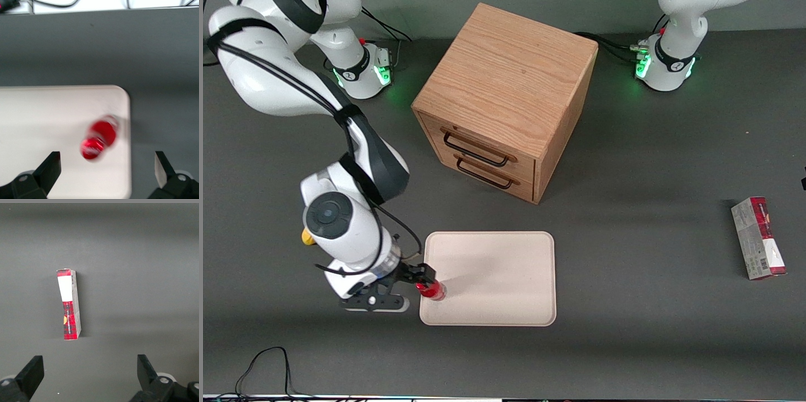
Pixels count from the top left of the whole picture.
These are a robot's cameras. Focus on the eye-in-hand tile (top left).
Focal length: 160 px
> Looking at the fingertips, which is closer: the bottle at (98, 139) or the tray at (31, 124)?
bottle
